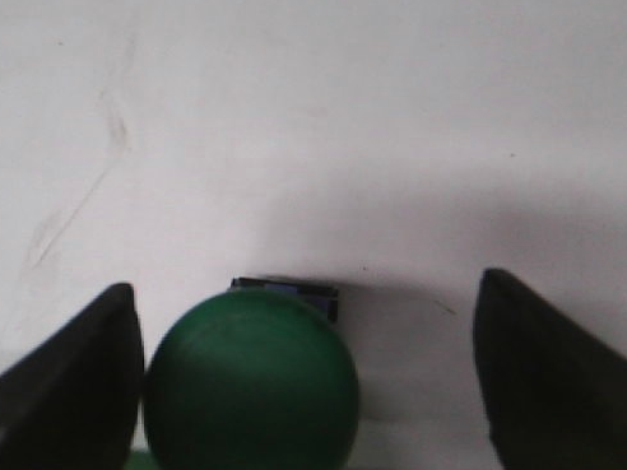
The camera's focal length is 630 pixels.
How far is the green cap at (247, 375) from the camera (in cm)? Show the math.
Real span ≈ 3.8 cm
Edge pixels: (147, 375), (357, 375)
Span in pixels = 357 − 147 = 210 px
Depth = focal length × real span ÷ span in pixels = 630 × 3.8 ÷ 210 = 11.4 cm
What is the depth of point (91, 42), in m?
0.205
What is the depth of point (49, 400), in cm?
8.2
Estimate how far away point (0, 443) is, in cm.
6.9
